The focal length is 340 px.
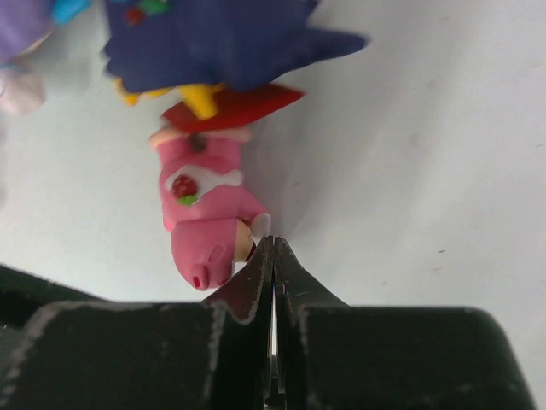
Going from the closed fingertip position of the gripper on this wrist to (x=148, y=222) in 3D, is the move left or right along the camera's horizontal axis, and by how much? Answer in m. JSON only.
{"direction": "left", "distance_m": 0.059}

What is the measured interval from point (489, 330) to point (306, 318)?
0.059ft

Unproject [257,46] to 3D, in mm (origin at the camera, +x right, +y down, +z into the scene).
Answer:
(-5, -44, 92)

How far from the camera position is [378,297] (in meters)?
0.17

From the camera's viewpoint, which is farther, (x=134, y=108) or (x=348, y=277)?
(x=348, y=277)

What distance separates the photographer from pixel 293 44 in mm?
92

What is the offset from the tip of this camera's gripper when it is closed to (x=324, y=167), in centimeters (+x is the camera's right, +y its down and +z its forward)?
(2.1, -3.3, -1.0)

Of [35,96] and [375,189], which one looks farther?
[375,189]

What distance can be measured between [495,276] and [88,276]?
20.2cm

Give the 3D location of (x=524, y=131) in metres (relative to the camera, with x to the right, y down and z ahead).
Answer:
(0.095, -0.029, 0.127)

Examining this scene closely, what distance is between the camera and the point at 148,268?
0.17 metres

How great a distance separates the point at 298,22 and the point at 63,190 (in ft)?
0.42

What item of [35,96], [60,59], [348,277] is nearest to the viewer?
[35,96]

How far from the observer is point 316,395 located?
0.098 ft

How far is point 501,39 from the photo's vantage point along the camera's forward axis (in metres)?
0.12

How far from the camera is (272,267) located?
10.6 centimetres

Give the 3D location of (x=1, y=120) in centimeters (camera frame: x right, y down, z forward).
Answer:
(-11.7, -3.7, 14.0)

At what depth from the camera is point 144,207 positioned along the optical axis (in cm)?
15.3

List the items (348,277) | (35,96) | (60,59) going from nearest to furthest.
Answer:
1. (35,96)
2. (60,59)
3. (348,277)

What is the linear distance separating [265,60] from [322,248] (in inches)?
3.53

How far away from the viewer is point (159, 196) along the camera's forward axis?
15.0 centimetres

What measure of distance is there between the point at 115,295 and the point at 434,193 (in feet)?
0.55

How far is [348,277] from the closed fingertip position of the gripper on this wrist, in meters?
0.04

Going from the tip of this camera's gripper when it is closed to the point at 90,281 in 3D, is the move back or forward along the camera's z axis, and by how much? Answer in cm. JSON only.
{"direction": "forward", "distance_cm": 2.5}

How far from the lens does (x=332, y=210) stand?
0.15 m

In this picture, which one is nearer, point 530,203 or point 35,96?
point 35,96

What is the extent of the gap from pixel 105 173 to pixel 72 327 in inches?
5.13
